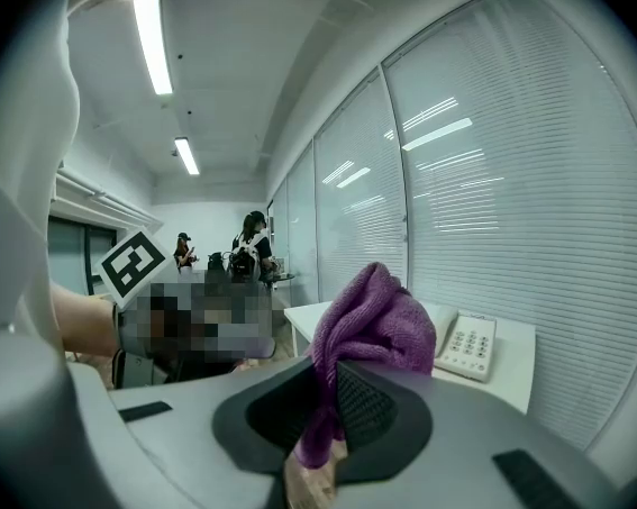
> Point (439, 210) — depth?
approx. 27.1 in
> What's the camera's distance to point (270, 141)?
approx. 127.9 in
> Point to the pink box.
not in this picture
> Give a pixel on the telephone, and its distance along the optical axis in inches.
(472, 346), 10.1 in
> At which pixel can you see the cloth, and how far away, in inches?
(372, 323), 3.8 in
